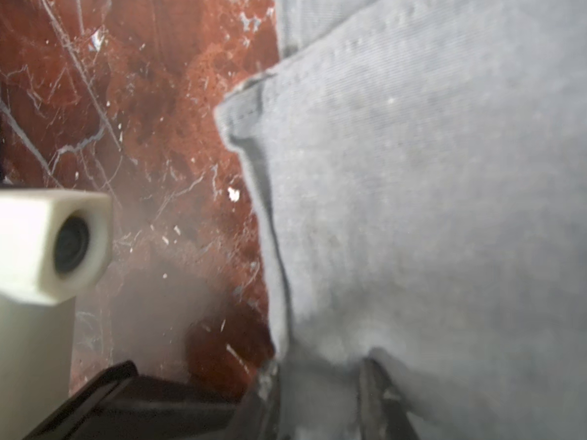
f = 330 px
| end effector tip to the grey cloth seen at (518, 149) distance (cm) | 7.7 |
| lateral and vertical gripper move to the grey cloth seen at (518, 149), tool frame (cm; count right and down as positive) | [4.7, -6.1] |
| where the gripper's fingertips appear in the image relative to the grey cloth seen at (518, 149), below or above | below |
